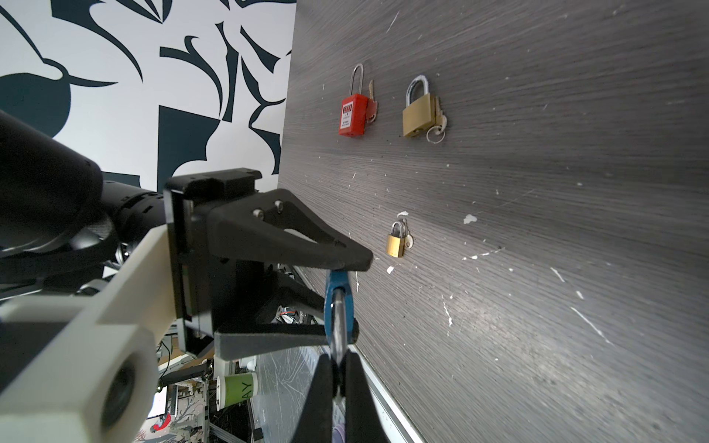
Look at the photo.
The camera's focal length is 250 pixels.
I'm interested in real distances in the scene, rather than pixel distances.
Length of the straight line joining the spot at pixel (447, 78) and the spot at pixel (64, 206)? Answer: 11.2 in
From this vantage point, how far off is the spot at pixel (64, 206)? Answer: 5.1 in
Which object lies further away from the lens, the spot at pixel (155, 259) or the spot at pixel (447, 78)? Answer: the spot at pixel (447, 78)
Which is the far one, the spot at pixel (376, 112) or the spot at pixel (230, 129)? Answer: the spot at pixel (230, 129)
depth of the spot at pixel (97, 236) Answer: 6.5 in
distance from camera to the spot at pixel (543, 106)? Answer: 6.3 in
